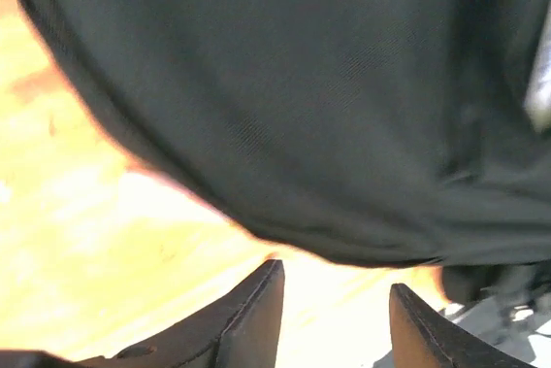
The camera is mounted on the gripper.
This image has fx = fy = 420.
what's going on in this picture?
a close-up, slightly blurry view of black fabric draped over a brightly lit, light wood-toned surface, with dark gripper fingers at the bottom edge.
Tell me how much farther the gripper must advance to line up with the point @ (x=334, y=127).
About 7.5 centimeters, forward only.
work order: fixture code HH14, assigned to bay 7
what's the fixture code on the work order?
the fixture code is HH14.
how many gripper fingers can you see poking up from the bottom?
two
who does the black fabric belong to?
i can't tell who owns it from the photo.
